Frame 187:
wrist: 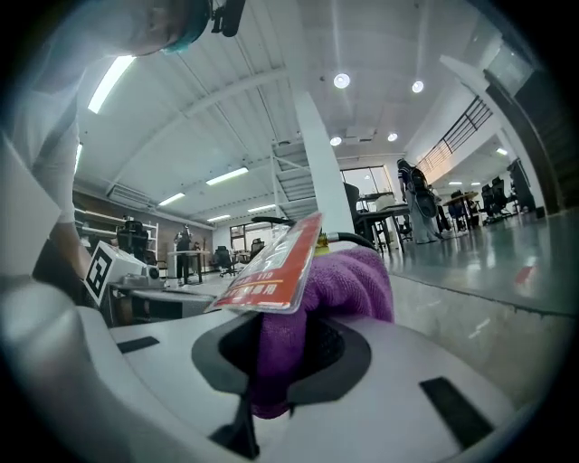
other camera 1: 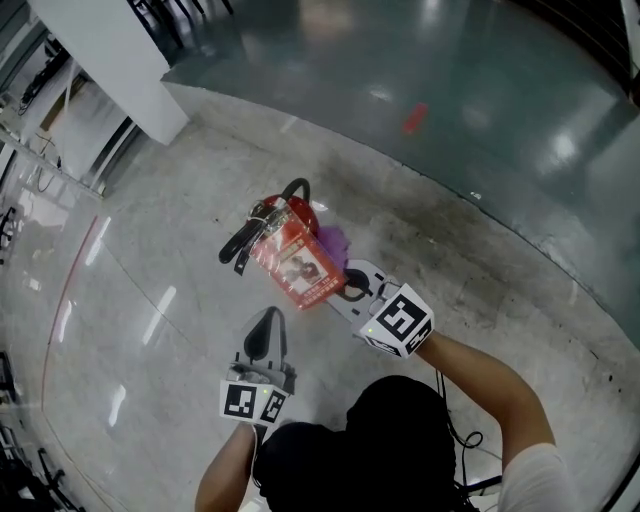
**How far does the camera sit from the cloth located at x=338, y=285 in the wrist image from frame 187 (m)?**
0.078

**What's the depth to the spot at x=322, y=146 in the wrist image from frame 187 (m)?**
1.242

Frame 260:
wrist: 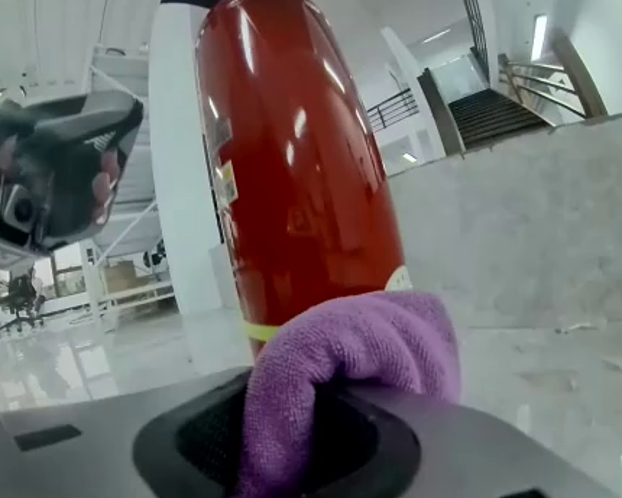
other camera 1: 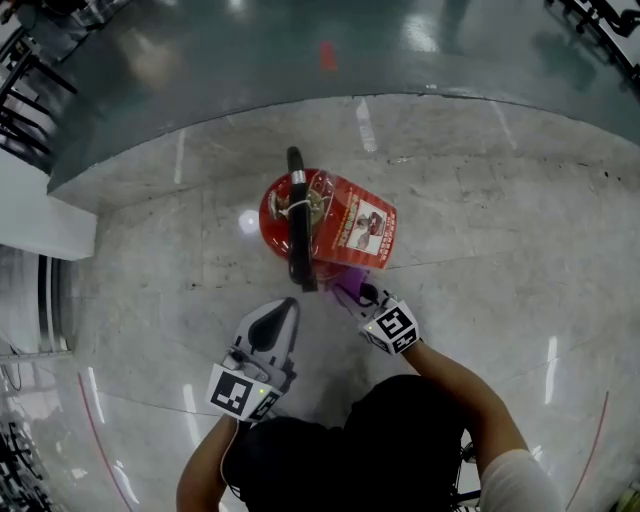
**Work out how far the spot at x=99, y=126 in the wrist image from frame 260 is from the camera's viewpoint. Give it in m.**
0.101

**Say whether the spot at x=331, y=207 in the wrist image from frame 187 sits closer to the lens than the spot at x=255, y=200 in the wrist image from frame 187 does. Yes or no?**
yes

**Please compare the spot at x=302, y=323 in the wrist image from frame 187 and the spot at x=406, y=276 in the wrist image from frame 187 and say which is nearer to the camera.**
spot at x=302, y=323 in the wrist image from frame 187

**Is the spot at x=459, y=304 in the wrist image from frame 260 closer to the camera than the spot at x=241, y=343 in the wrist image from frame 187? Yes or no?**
no

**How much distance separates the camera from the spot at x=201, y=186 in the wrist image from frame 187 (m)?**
3.720

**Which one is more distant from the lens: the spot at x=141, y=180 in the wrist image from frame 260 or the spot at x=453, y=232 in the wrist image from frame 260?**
spot at x=141, y=180 in the wrist image from frame 260

